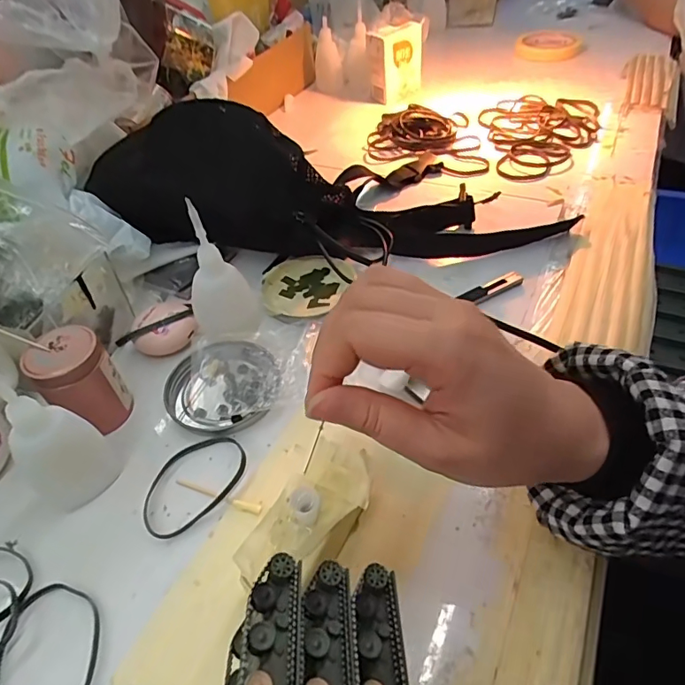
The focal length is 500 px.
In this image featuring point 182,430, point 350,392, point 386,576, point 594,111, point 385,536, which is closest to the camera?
point 386,576

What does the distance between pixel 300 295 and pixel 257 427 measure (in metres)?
0.138

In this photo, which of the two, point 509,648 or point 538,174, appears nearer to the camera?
point 509,648

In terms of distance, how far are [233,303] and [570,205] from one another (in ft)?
1.114

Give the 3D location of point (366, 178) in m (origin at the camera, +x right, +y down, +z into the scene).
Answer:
(0.024, -0.165, 0.498)

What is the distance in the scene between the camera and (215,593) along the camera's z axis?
0.259 meters

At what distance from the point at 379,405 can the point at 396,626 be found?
7.9 cm

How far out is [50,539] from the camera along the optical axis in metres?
0.284

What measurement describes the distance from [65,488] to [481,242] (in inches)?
13.94

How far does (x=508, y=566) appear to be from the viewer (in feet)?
0.851

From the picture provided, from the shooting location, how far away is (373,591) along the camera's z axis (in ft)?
0.566

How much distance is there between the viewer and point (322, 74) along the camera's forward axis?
29.14 inches

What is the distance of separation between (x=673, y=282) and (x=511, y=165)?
0.271 metres

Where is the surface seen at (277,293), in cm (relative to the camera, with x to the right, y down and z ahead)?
(-5.5, -4.2, 42.1)

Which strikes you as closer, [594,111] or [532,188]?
[532,188]

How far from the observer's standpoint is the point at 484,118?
631 millimetres

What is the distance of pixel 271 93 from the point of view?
710 millimetres

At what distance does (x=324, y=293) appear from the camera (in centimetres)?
41.7

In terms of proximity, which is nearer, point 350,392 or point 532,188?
point 350,392

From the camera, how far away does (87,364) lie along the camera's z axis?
302 millimetres

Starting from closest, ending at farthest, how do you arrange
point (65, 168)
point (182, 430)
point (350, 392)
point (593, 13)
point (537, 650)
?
point (350, 392) → point (537, 650) → point (182, 430) → point (65, 168) → point (593, 13)

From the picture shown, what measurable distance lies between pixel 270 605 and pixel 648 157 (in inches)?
22.81

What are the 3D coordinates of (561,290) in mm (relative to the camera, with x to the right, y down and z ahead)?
(174, -41, 393)
